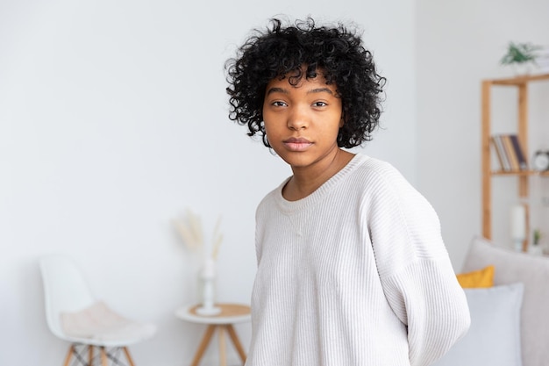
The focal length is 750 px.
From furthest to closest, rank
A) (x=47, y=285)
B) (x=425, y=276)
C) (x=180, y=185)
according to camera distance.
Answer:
(x=180, y=185)
(x=47, y=285)
(x=425, y=276)

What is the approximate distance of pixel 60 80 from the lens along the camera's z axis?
380cm

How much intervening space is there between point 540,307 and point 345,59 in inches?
56.0

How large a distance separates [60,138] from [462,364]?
7.85 ft

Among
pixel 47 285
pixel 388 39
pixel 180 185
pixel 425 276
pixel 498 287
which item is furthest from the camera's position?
pixel 388 39

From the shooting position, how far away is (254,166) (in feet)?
14.6

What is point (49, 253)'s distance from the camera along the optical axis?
3.79 m

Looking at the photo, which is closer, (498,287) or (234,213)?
(498,287)

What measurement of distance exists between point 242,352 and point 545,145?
2.05 metres

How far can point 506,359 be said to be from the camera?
230 centimetres

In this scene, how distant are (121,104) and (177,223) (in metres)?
0.71

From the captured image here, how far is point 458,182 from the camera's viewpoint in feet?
16.0

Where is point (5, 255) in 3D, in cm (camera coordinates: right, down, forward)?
(-131, 36, 366)

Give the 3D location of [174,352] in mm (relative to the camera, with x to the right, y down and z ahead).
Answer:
(-563, 949, 4203)

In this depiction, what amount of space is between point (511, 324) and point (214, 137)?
7.69ft

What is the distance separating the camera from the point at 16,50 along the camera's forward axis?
369 centimetres

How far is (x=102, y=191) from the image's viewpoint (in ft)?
12.9

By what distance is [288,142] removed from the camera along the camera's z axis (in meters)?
1.27

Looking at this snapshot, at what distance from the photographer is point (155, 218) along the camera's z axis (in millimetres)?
4109

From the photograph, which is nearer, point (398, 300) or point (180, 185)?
point (398, 300)

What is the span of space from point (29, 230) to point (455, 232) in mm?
2692

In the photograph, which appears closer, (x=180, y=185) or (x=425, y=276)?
(x=425, y=276)

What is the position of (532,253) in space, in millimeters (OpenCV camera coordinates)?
(1373, 373, 3984)
